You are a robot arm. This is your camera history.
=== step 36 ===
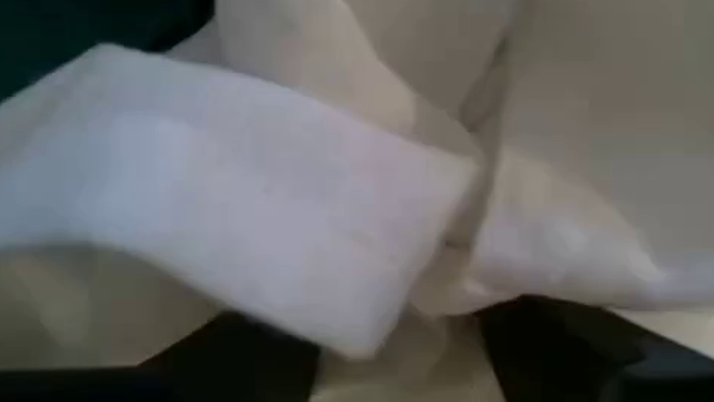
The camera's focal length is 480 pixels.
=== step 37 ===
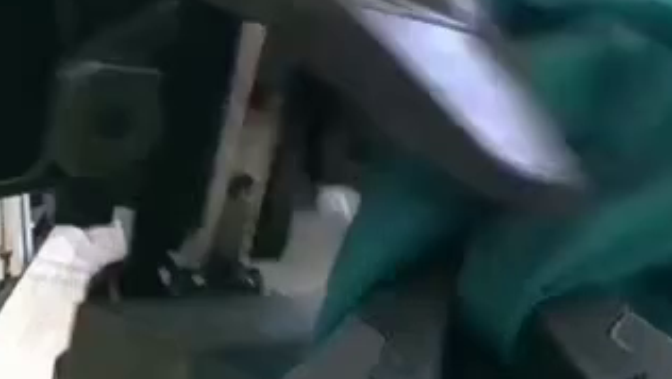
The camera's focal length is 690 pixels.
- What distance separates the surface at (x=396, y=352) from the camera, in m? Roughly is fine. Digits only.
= 0.07
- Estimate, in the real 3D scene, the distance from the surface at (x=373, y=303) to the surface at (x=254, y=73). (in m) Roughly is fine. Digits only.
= 0.07
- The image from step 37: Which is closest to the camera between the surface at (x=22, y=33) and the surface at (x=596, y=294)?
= surface at (x=596, y=294)
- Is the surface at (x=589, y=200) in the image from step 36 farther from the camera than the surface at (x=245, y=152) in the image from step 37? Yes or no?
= No.
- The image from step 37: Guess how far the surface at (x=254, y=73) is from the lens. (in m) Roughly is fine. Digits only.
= 0.13
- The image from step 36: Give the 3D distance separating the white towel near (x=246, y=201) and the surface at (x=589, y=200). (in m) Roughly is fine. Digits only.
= 0.06
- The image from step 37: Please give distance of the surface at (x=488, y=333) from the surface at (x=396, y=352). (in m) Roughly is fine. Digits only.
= 0.02
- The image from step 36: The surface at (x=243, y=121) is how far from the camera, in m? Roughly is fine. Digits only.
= 0.08
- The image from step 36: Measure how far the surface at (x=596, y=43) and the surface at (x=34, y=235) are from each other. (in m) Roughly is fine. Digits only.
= 0.10
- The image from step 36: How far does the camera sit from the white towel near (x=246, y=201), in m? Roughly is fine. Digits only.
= 0.08
